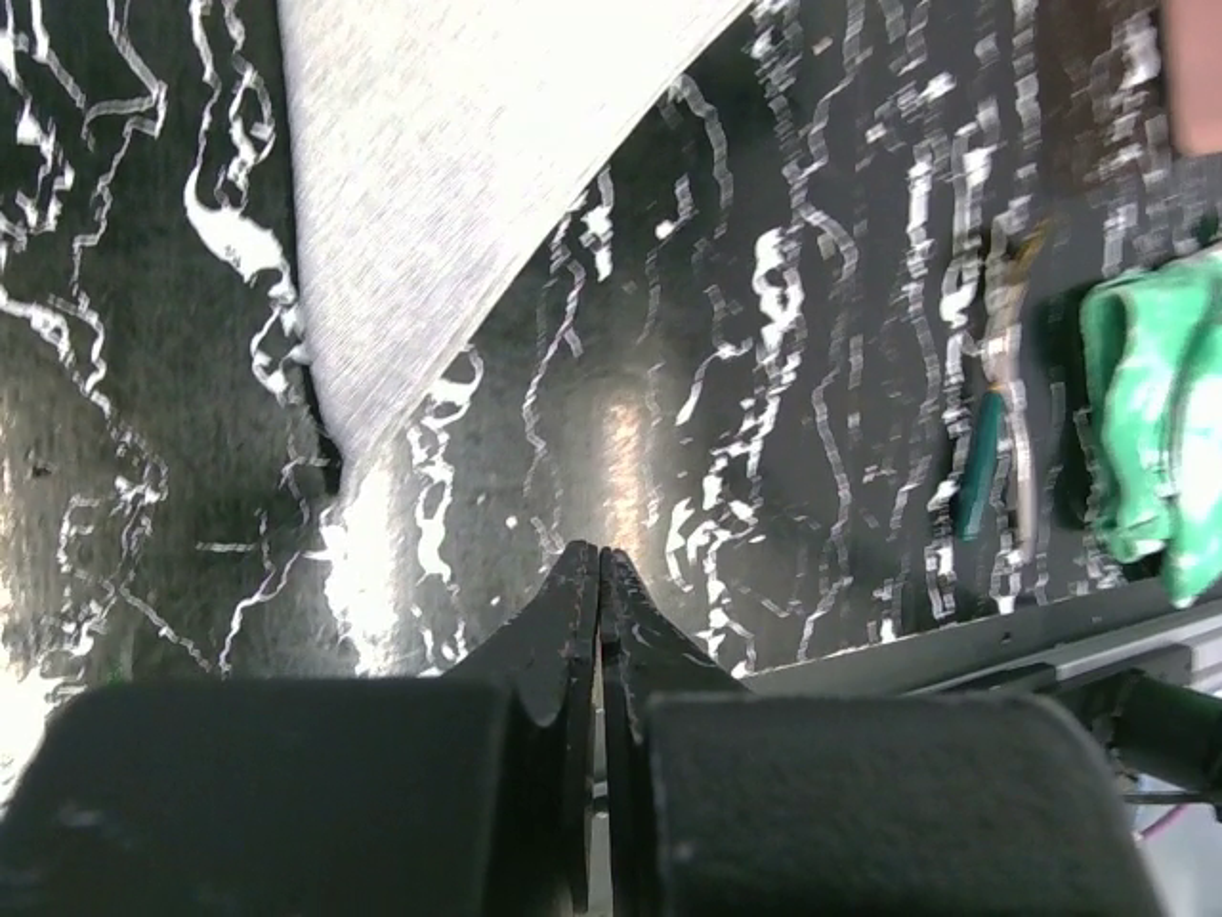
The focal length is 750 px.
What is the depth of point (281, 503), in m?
0.24
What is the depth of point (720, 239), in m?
0.32
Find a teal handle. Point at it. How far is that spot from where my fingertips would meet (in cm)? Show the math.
Where the fingertips would meet: pixel (604, 562), depth ≈ 14.9 cm
Teal handle: pixel (986, 430), depth ≈ 41.0 cm
Forward = object depth − fingertip depth = 41.0 − 14.9 = 26.1 cm
Right of the fingertips ≈ 20.8 cm
Down from the fingertips ≈ -3.9 cm
Distance = √(forward² + right² + down²) = √(26.1² + 20.8² + (-3.9)²) = 33.6 cm
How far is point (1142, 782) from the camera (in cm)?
50.4
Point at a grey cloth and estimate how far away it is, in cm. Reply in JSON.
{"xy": [451, 123], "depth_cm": 25.5}
